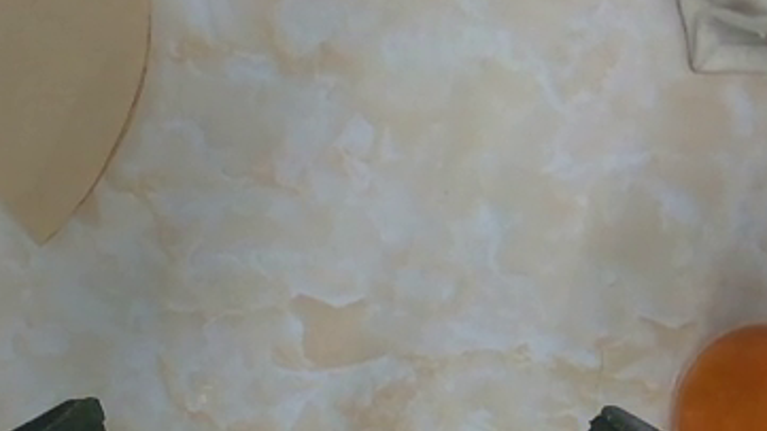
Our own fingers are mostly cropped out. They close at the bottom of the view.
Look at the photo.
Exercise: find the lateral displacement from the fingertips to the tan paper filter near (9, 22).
12.5 cm left
